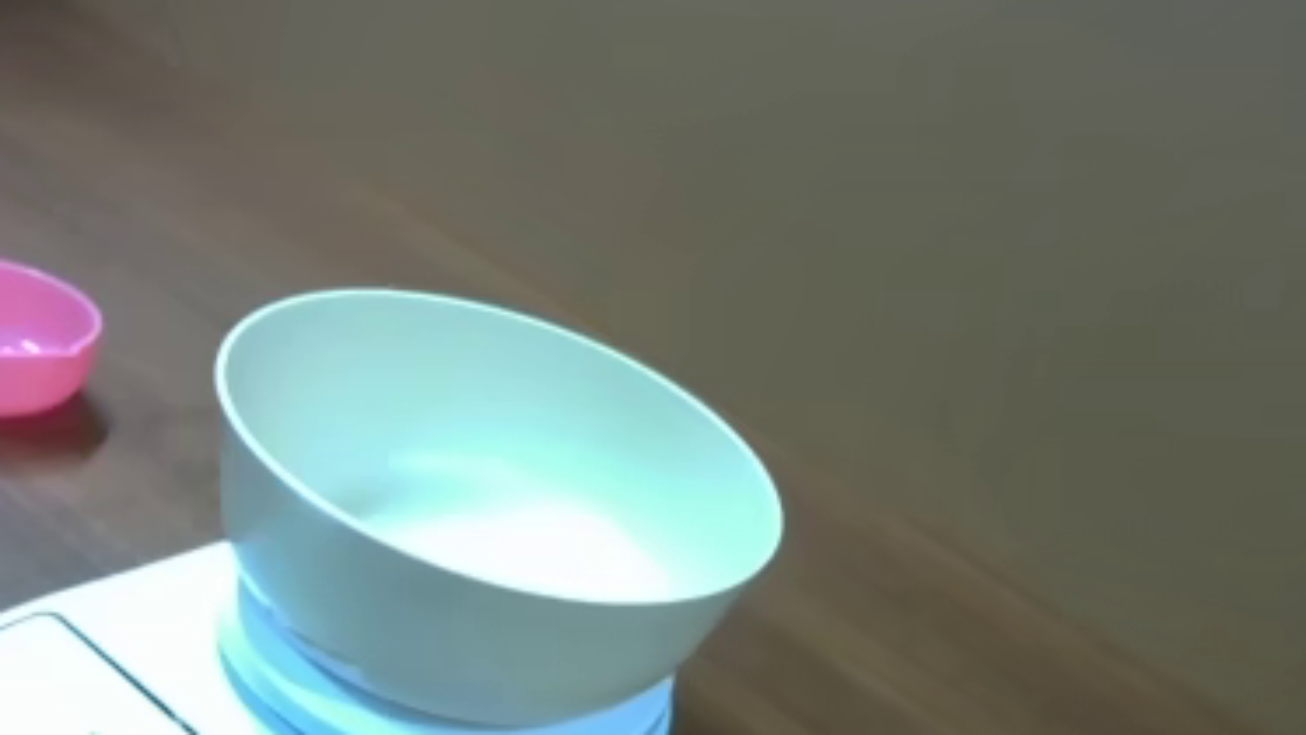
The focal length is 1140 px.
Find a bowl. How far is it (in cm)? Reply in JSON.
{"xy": [505, 512], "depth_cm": 39.9}
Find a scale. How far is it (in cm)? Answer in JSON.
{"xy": [71, 733], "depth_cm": 27.9}
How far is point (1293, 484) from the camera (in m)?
0.57
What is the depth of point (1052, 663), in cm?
58.3
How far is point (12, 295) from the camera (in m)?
0.42
